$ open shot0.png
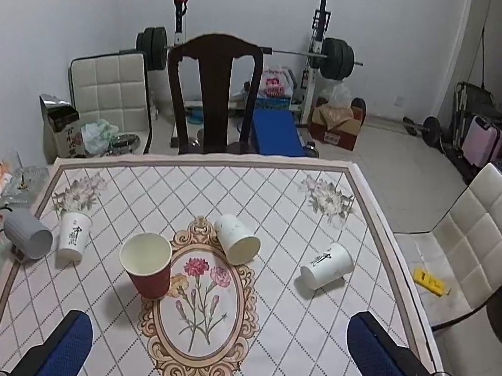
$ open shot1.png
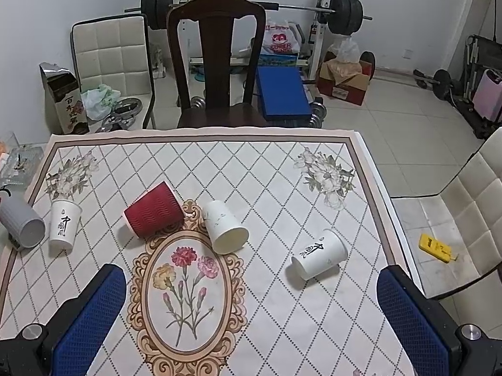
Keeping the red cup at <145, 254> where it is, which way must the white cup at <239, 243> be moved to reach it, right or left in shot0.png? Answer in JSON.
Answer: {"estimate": "left"}
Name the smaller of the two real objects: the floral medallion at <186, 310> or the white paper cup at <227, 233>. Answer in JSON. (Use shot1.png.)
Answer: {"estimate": "white paper cup"}
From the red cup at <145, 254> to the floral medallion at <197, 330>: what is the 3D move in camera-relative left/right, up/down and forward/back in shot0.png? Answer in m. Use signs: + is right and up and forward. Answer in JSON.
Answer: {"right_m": 0.086, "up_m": -0.138, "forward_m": 0.015}
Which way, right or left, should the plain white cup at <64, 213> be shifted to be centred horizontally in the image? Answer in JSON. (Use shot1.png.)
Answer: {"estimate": "right"}
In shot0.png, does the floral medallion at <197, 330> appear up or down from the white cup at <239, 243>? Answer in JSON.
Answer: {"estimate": "down"}
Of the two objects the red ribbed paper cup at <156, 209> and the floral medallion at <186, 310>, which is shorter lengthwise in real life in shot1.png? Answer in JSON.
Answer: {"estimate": "red ribbed paper cup"}
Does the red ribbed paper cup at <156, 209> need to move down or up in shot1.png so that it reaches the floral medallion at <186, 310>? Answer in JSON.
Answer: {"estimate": "down"}
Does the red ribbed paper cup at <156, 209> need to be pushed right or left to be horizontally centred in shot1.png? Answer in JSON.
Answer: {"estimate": "right"}
